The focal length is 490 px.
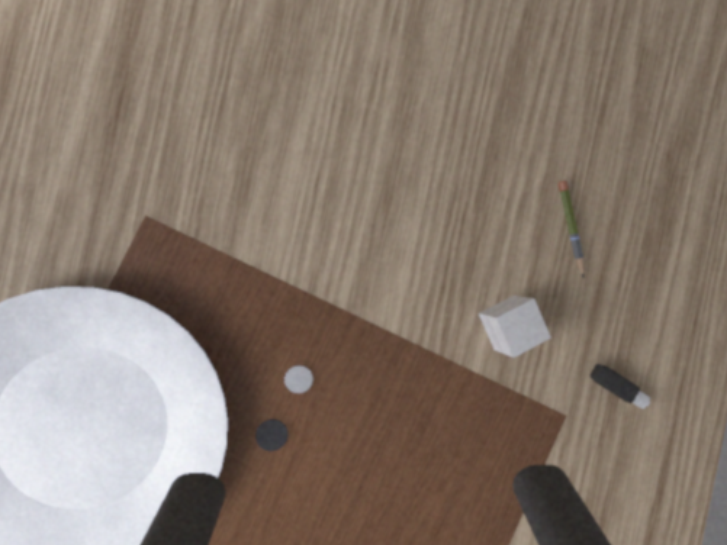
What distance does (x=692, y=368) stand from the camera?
1.488ft

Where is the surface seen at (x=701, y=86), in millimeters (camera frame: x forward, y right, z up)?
(450, 310, 171)

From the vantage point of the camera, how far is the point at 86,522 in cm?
35.6

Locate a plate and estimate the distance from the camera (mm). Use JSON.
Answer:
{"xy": [92, 419], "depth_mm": 359}

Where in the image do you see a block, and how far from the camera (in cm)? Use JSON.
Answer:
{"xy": [514, 325], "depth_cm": 38.4}

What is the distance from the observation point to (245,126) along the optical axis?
37.9cm

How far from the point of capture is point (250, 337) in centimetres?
38.2

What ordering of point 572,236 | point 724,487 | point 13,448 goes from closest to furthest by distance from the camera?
point 13,448
point 572,236
point 724,487

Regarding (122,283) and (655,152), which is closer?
(122,283)

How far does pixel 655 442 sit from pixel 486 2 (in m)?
0.418

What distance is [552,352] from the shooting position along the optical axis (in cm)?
42.8

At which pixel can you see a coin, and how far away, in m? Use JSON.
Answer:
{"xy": [298, 379], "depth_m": 0.387}

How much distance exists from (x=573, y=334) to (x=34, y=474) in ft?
1.450

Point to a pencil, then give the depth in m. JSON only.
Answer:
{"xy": [571, 223], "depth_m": 0.422}

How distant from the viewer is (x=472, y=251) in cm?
41.4

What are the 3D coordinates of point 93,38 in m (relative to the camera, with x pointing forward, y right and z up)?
(0.359, -0.199, 0.173)

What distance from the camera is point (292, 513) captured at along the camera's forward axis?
15.36 inches

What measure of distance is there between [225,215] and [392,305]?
0.151 m

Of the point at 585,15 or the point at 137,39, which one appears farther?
the point at 585,15

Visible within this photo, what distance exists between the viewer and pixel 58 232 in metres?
0.357

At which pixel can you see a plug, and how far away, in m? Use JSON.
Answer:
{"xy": [618, 386], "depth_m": 0.426}

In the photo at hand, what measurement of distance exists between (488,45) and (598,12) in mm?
109
